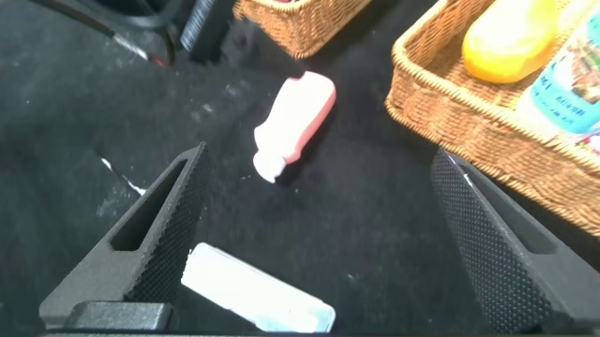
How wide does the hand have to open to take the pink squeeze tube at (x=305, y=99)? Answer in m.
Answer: 0.045
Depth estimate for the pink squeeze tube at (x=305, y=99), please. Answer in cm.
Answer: 29.2
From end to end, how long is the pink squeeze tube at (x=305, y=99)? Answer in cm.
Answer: 11.5
